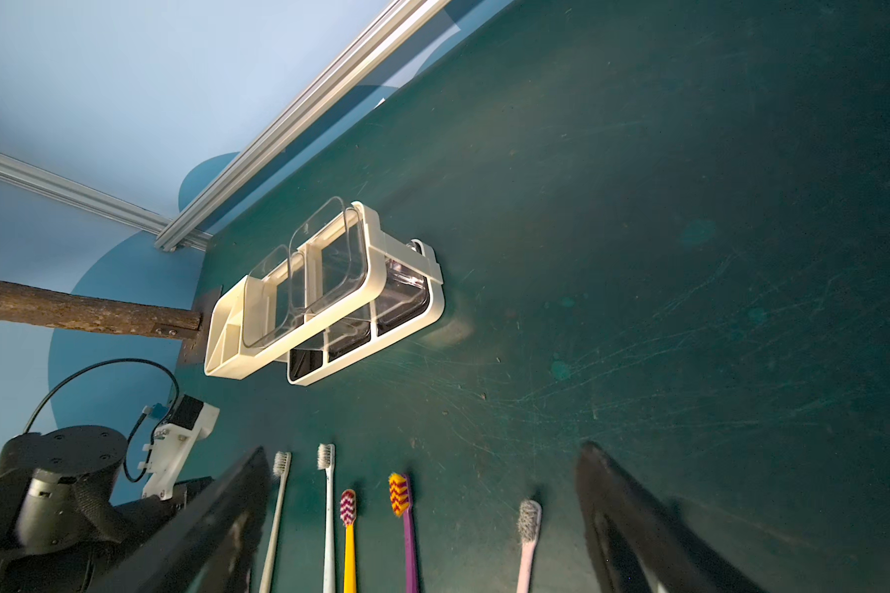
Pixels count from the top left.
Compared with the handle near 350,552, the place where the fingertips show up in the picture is higher.
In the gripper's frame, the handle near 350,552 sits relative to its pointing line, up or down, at 0.245 m down.
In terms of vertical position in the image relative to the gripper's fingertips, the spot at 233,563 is further down.
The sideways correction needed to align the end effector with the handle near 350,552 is 0.059 m left.
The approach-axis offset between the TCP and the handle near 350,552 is 0.099 m.
